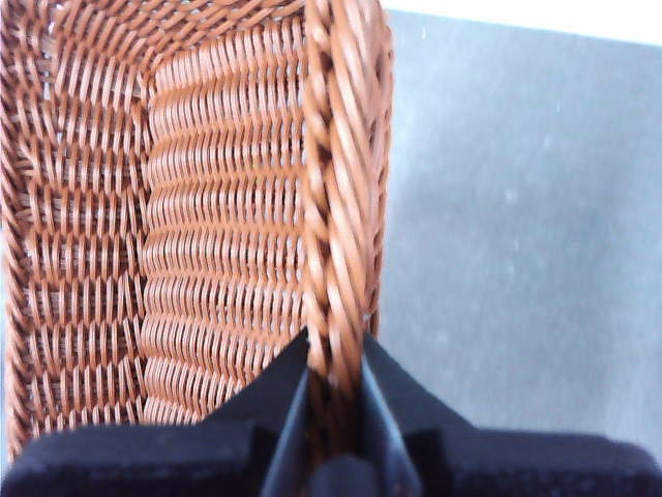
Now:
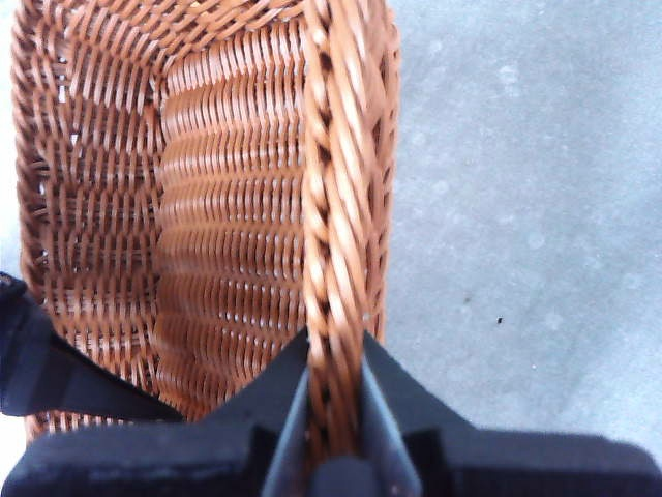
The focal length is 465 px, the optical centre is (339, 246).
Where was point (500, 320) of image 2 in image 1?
hidden
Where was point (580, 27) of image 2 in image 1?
[394, 194]
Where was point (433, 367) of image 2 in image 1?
hidden
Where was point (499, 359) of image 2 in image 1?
hidden
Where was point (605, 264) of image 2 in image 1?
[424, 331]
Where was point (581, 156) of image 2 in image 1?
[402, 266]
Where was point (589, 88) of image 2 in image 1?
[402, 227]
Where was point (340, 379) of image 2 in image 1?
moved
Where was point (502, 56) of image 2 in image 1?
hidden
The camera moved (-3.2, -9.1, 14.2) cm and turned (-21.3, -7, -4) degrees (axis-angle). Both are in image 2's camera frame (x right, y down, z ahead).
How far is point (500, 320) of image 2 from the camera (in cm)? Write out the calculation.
Match in image 1: hidden, so can't triangulate
Estimated depth ≈ 31.6 cm
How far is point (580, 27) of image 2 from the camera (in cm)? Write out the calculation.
Match in image 1: (394, 194)
Lens distortion: small
With the camera's turn undone = (394, 194) rotated by (21.3, 7, 4) degrees = (475, 5)
Shift in x = 475 - 580 = -105 px
Pixels from centre = 475 - 339 = 136 px
Depth = (focal length * move right - pixels from centre * move ahead) / shift = (465 * (-3.2) - 136 * 14.2) / (-105) = (-1488 - 1931.2) / (-105) = -3419.2 / (-105) = 32.6 cm
